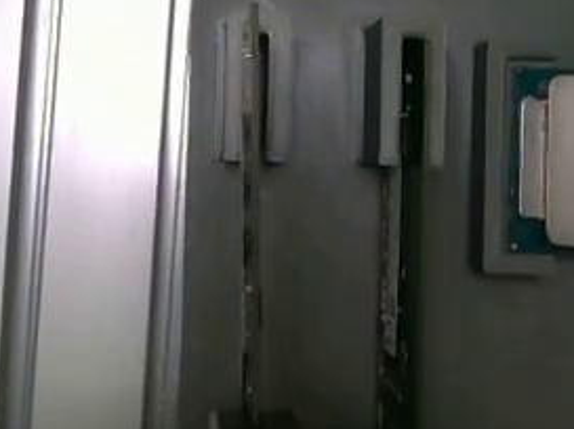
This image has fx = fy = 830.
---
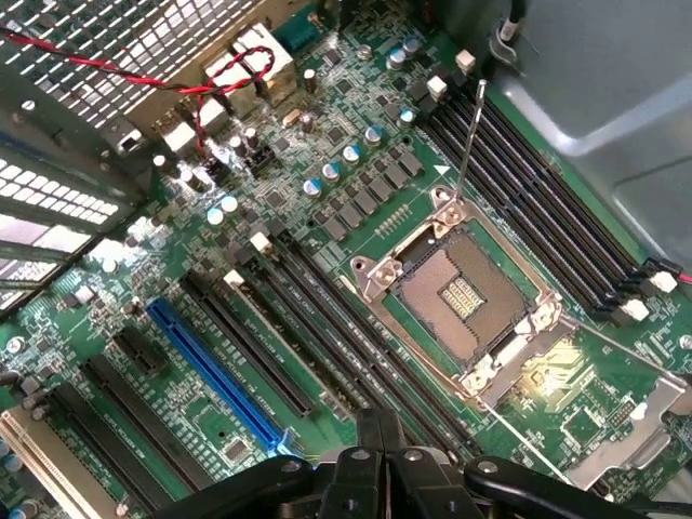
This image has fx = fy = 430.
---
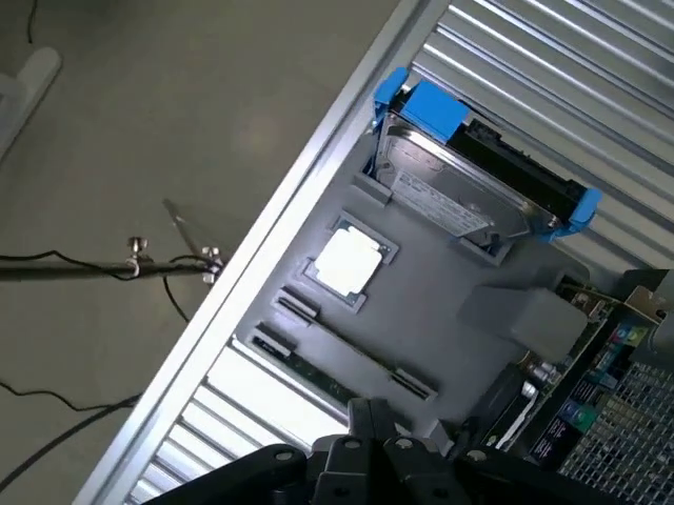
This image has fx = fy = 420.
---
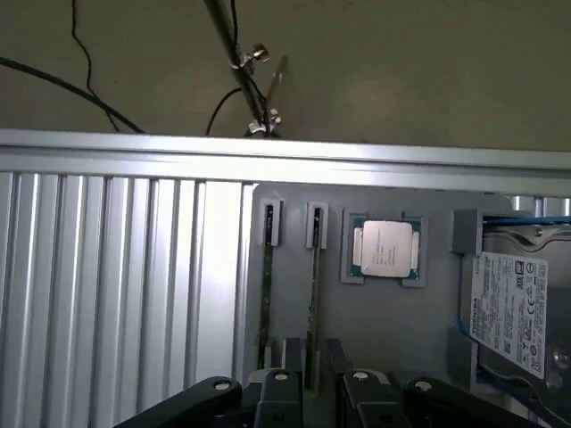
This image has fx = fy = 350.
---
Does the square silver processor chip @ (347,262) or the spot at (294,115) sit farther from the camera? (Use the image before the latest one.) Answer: the spot at (294,115)
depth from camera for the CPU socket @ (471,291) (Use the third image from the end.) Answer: 220 millimetres
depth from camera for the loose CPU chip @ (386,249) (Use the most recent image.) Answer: 267 millimetres
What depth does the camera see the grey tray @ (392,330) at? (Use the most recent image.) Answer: 276 millimetres
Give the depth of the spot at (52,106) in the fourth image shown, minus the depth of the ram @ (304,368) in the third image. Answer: 828 millimetres
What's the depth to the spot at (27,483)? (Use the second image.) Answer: 200 millimetres
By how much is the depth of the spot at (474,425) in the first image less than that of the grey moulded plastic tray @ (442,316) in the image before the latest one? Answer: 108 millimetres
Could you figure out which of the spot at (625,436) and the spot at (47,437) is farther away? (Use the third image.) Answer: the spot at (47,437)
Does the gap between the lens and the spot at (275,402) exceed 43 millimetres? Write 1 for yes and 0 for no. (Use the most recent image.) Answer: 1
